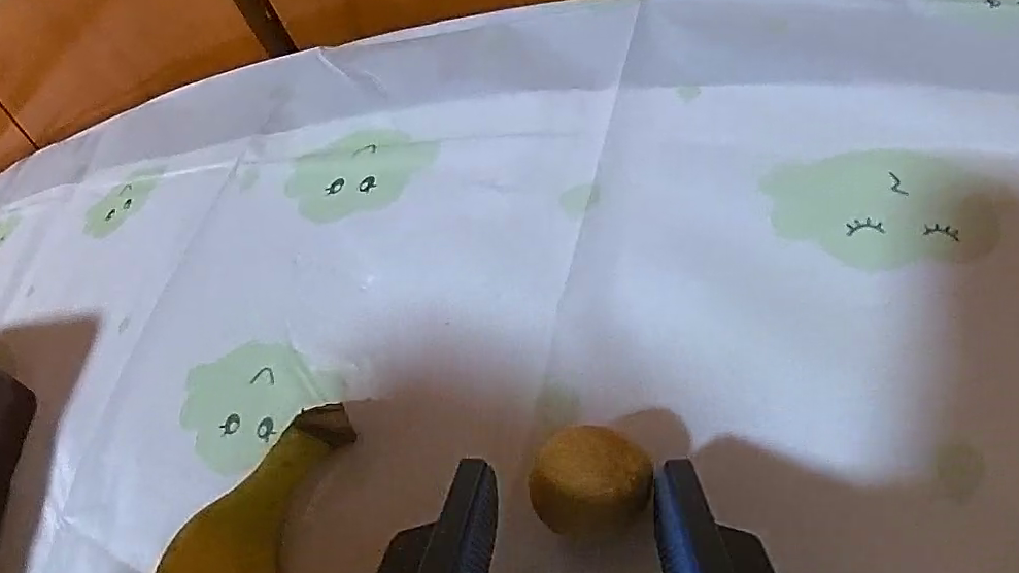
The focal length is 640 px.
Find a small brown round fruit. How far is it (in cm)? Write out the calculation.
Position in the image: (589, 479)
Endpoints: (583, 537), (597, 426)
Apparent size = √((597 - 583)² + (537 - 426)²) = 112 px
True size ≈ 2.2 cm
Depth = focal length · true size / apparent size = 640 · 2.2 / 112 = 12.6 cm
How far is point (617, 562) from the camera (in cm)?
12.5
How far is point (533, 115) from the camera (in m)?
0.209
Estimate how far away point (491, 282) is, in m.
0.174
